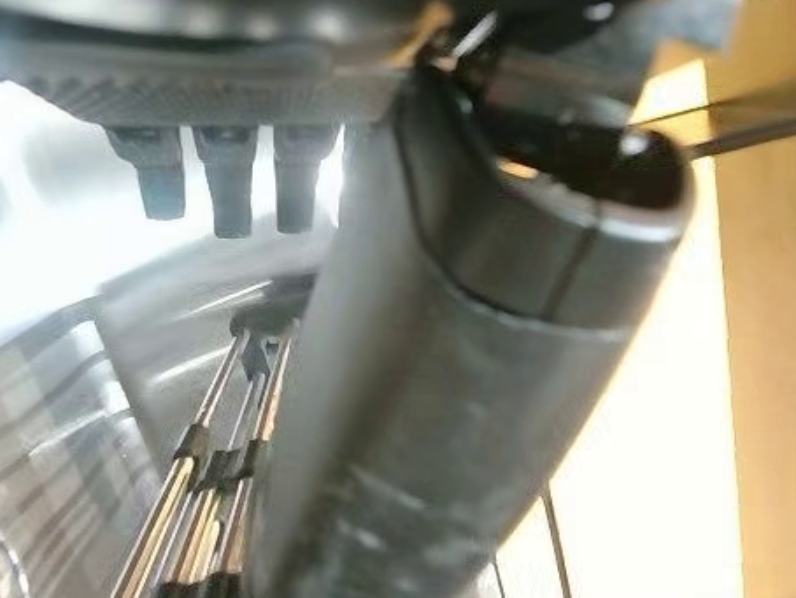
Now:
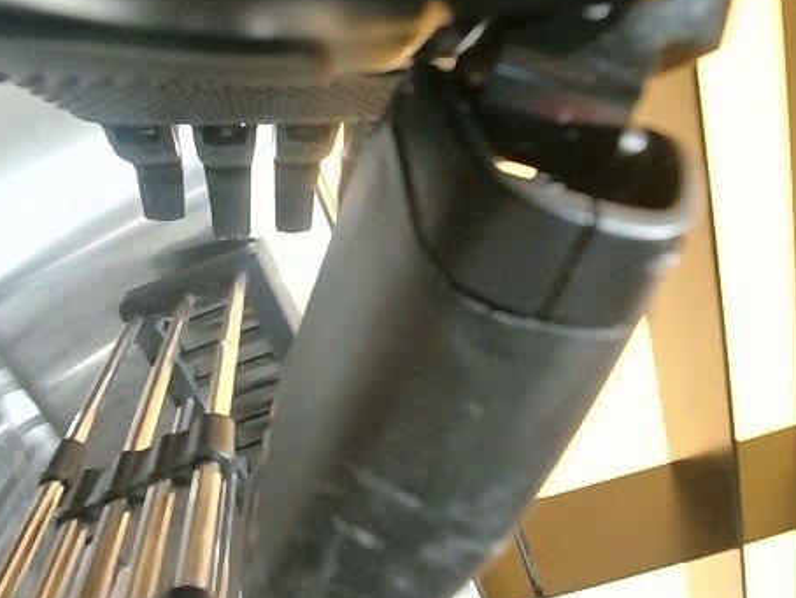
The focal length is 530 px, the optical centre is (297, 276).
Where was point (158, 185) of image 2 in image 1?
on the gripper
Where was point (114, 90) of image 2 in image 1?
on the gripper
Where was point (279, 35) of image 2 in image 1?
on the gripper
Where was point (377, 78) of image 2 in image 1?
on the gripper
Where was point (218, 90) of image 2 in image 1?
on the gripper
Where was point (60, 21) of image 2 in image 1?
on the gripper
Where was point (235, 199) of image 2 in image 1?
on the gripper
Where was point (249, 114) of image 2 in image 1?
on the gripper
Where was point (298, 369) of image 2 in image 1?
on the gripper
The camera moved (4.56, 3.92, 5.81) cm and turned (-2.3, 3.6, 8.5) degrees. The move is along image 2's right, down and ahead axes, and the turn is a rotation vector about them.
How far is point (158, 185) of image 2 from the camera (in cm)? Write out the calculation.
In image 1: it moves with the camera, so can't triangulate
Depth ≈ 15.7 cm
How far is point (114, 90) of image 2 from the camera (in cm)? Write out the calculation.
In image 1: it moves with the camera, so can't triangulate
Depth ≈ 7.0 cm
